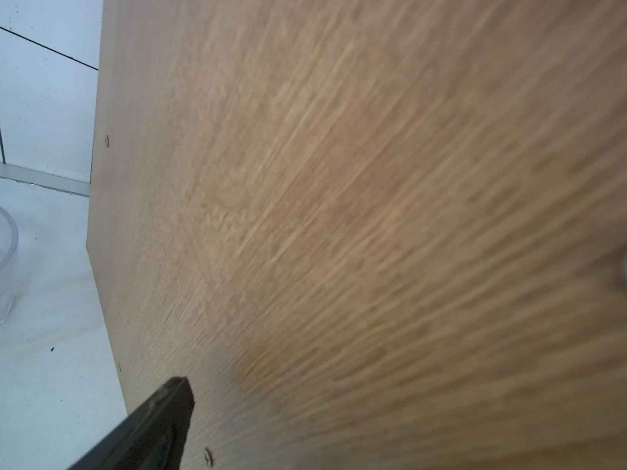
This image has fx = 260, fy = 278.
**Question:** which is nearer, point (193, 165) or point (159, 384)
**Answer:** Point (193, 165) is nearer the lens.

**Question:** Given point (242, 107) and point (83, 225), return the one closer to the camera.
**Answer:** Point (242, 107) is closer.

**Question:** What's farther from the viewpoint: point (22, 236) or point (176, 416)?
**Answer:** Point (22, 236) lies farther out.

